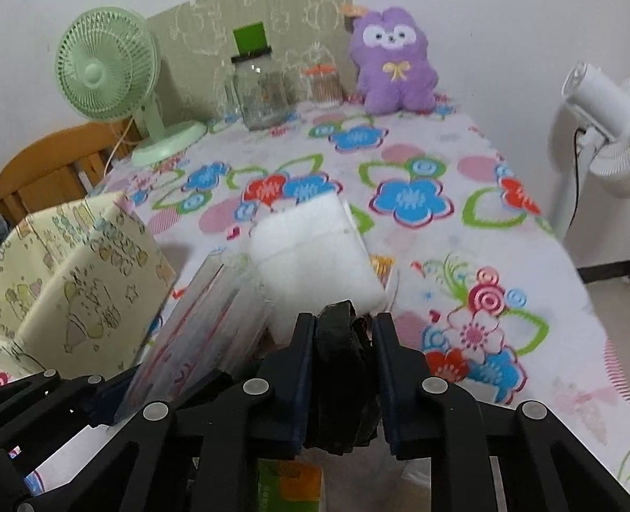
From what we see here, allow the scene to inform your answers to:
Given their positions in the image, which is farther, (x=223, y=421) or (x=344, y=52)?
(x=344, y=52)

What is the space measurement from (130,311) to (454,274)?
9.71 inches

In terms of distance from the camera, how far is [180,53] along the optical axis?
567mm

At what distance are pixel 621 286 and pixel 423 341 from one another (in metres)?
1.30

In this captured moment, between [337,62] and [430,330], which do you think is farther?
[337,62]

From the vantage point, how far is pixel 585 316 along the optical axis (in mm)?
168

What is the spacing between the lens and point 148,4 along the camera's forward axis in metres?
0.48

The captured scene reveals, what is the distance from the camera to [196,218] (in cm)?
36.0

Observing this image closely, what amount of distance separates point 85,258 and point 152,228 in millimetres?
194

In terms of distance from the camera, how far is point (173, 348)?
125 millimetres

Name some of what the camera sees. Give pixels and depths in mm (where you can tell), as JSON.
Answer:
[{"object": "yellow patterned box", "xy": [75, 286], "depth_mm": 171}, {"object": "clear plastic pack", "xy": [201, 333]}, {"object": "white foam block", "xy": [311, 254], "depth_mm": 196}, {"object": "flowered tabletop", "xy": [452, 173], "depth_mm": 324}]

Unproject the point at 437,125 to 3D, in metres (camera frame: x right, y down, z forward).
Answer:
(0.175, -0.188, 0.424)

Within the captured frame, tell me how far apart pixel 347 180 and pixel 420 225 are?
0.11 m

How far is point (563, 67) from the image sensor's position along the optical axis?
0.47 meters

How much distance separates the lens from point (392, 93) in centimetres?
46.0

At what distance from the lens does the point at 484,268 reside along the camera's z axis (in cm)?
22.3

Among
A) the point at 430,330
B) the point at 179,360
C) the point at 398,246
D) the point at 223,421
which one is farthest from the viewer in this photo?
the point at 398,246

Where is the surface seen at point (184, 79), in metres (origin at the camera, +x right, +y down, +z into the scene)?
(-0.297, -0.383, 0.610)
